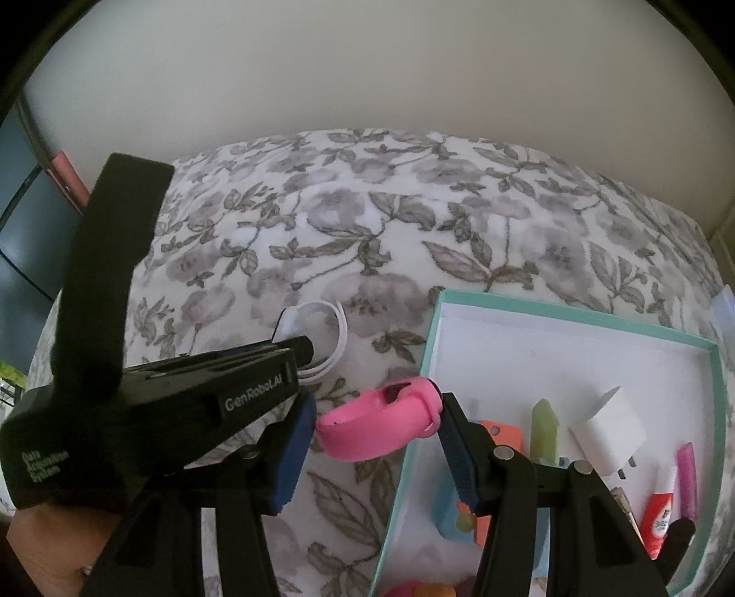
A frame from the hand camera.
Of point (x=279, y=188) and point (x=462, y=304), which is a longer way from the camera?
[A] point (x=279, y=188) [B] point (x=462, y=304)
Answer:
[A]
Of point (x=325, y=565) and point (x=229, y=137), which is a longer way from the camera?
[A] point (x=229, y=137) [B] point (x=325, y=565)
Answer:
[A]
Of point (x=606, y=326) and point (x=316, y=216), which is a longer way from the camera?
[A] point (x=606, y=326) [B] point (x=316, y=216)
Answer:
[B]
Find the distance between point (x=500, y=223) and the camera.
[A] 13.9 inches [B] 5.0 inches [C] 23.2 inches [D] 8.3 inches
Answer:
[D]
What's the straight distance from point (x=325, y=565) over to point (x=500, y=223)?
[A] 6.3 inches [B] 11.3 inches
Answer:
[B]
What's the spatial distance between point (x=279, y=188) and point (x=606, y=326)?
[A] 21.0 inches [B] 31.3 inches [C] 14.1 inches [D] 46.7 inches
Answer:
[C]
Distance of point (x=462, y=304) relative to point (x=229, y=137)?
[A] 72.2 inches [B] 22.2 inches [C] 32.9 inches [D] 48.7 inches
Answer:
[B]
